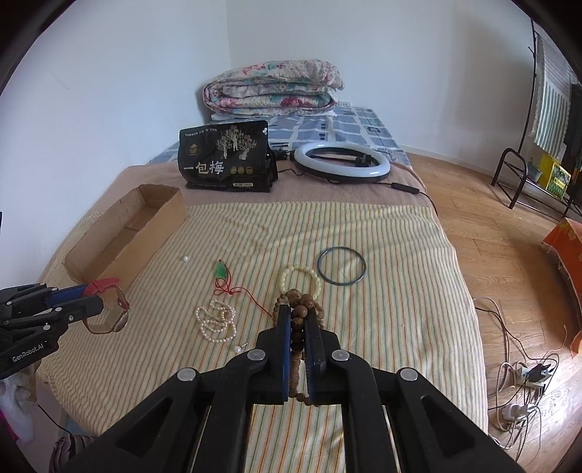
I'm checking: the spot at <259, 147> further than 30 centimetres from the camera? yes
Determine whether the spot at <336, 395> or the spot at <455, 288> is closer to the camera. the spot at <336, 395>
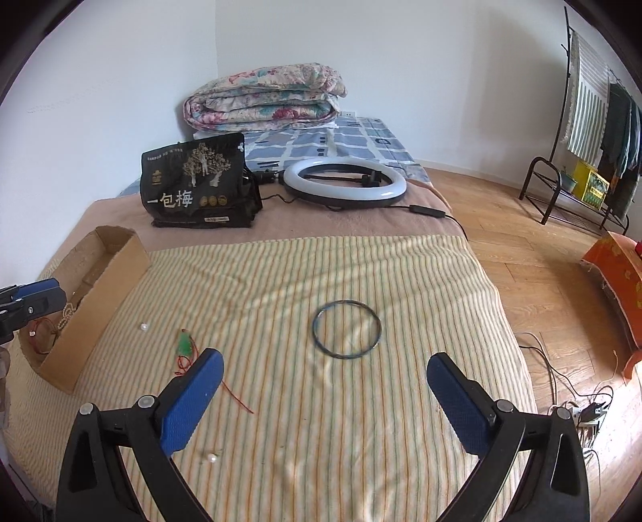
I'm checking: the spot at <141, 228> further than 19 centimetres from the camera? yes
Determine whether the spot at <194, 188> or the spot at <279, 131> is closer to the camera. the spot at <194, 188>
